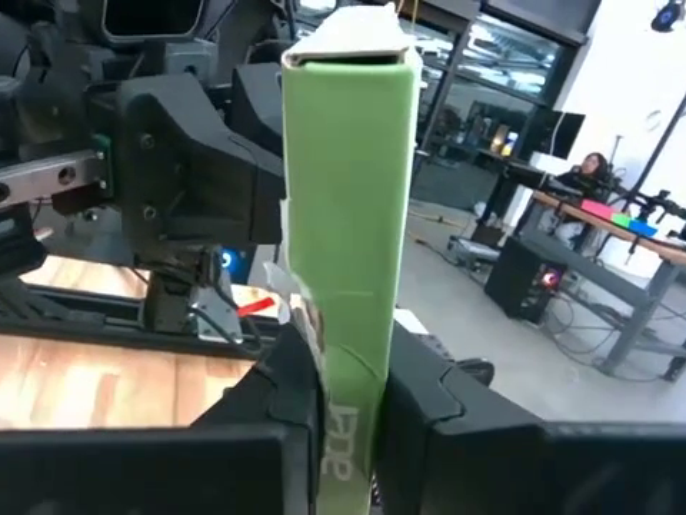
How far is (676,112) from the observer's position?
12.554 feet

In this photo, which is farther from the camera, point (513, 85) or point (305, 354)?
point (513, 85)

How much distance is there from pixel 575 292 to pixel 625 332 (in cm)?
53.4

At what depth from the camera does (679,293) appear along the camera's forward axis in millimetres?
3273

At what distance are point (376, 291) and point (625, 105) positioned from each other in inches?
201.35

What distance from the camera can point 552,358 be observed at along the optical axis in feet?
9.752

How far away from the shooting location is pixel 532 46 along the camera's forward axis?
4.679 m

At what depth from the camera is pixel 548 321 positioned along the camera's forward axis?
344.2cm

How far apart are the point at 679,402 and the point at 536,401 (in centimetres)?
117.5

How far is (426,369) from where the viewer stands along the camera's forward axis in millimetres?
77

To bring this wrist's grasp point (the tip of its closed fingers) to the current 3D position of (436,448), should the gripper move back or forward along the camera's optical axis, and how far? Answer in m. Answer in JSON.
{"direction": "back", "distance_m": 0.045}

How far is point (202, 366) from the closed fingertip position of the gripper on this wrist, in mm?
417

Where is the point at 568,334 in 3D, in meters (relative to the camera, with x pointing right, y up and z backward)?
(1.554, -0.531, -3.373)

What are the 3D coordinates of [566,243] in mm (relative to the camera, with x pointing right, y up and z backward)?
(1647, 101, -3597)

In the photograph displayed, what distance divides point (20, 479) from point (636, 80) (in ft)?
17.114

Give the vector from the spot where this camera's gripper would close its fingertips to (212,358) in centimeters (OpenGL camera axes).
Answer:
(-14.5, -9.3, -39.3)

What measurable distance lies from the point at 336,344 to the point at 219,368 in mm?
454

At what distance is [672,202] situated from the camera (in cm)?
347.0

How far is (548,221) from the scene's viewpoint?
3.862m

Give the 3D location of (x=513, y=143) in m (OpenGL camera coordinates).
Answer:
(1.482, 0.996, -4.204)

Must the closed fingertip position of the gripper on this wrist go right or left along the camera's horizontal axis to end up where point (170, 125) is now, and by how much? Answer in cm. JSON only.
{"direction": "left", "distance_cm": 4.3}

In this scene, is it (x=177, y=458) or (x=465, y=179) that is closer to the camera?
(x=177, y=458)

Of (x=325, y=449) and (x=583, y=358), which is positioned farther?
(x=583, y=358)

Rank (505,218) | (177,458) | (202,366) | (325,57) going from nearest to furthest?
(177,458) → (325,57) → (202,366) → (505,218)

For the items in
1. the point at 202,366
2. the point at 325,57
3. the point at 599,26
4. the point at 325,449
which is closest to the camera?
the point at 325,57

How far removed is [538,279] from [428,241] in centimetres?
127.9

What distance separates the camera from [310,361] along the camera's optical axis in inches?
3.08
